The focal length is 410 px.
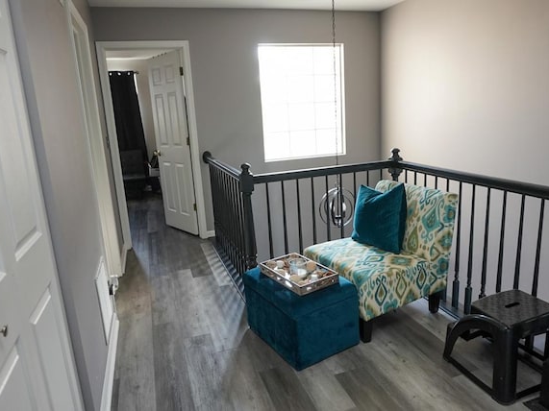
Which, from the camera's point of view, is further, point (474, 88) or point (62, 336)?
point (474, 88)

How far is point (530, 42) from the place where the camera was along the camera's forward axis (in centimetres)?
332

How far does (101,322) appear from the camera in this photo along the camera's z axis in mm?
2204

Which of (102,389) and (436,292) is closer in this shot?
(102,389)

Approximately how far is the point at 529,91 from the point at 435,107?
117 centimetres

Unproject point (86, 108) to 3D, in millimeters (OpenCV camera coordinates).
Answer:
(-1525, -790, 3389)

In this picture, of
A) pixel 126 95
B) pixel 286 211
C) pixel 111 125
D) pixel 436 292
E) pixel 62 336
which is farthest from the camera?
pixel 126 95

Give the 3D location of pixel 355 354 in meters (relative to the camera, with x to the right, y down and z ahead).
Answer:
(0.45, 0.83, 2.28)

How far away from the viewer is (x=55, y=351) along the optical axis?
55.1 inches

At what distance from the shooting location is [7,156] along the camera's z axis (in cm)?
117

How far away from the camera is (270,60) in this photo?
5.03 meters

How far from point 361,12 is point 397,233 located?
3.62m

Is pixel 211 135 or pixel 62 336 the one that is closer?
pixel 62 336

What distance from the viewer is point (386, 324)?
2.56 metres

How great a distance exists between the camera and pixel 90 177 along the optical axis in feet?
8.35

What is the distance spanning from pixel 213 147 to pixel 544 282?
348 cm

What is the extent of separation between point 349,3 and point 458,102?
166 centimetres

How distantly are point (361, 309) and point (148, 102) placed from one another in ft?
22.5

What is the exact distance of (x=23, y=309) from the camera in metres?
1.16

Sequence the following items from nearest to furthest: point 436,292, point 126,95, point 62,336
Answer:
1. point 62,336
2. point 436,292
3. point 126,95

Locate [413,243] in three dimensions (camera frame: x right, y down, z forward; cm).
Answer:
(85, 23, 252)

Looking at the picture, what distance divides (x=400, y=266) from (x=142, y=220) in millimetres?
4137

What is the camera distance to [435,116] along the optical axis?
4517 mm
